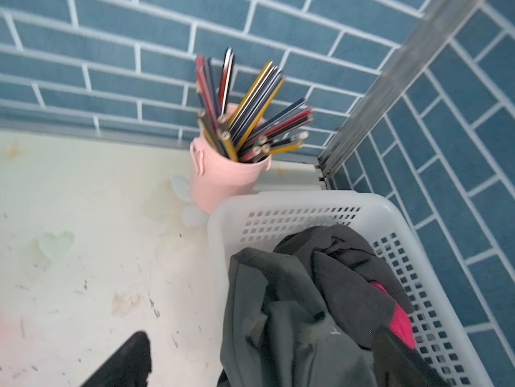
Operator: hand left of the pink cup?
Robot: No.
Operator: In camera-relative terms, what left/right, up/down and forward/back movement carries the white perforated basket located at (252, 220) to the position of the pink cup located at (221, 179)? Measure in mm. Count right and down and forward as positive.
Robot: -39, -47, 16
Operator: Are the fingertips left or right of the grey cloth located at (337, 257) from this viewpoint?
Robot: left
